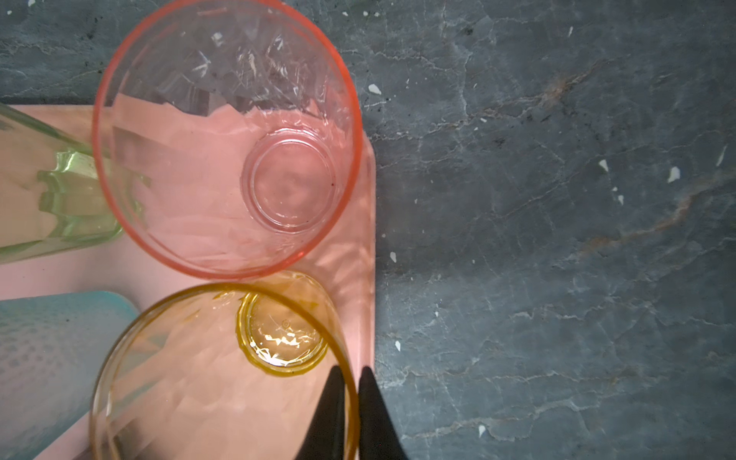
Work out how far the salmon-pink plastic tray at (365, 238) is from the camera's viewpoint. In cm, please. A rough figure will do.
17 centimetres.

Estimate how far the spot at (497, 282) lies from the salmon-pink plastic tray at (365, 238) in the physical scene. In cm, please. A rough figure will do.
9 centimetres.

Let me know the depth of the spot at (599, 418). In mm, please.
176 millimetres.

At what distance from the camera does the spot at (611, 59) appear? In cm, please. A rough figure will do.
17 centimetres.

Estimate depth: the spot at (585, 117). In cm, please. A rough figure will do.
17 centimetres.

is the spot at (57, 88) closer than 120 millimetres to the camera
No.

